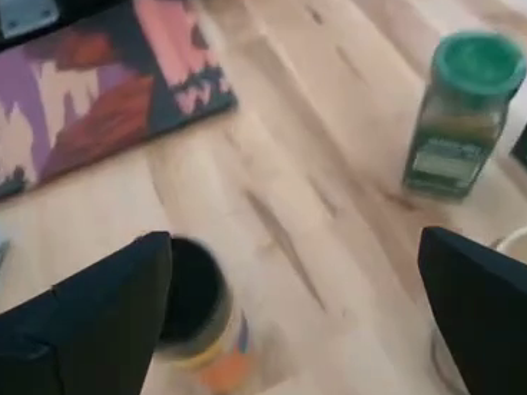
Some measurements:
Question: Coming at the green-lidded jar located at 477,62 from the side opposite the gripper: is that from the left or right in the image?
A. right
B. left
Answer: A

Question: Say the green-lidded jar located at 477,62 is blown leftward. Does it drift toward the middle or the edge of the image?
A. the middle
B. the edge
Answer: A

